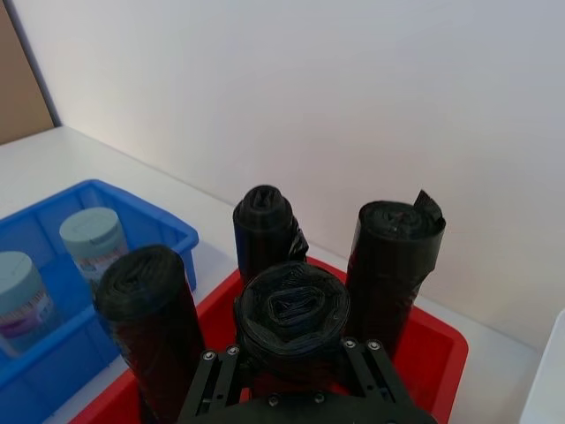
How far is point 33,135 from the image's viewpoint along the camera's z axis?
2.105 feet

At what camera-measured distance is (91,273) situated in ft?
1.042

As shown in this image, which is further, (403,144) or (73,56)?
(73,56)

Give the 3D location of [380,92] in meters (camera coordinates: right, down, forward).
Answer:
(0.080, -0.097, 0.280)

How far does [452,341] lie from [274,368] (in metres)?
0.171

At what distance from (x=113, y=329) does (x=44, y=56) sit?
0.627 m

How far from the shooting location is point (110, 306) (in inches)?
5.76

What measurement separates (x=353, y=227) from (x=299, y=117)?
0.417 ft

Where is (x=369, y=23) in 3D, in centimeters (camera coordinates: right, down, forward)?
(6.6, -14.1, 25.7)

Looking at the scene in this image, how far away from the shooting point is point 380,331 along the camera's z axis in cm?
22.4

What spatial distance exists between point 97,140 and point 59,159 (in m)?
0.074

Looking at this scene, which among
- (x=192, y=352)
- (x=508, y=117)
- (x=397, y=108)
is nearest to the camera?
(x=192, y=352)

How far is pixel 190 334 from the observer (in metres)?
0.174

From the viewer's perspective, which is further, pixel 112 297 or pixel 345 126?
pixel 345 126

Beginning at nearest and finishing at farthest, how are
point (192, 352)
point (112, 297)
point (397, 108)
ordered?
point (112, 297) → point (192, 352) → point (397, 108)

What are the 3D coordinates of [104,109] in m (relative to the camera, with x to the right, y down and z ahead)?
(-0.284, -0.165, 0.558)

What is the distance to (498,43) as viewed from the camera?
21.8cm

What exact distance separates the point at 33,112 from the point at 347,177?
2.035ft

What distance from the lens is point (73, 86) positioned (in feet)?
1.895

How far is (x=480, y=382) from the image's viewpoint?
0.957 feet

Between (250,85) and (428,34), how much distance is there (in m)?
0.178

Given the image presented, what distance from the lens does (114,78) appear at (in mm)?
494

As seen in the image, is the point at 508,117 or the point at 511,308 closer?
the point at 508,117
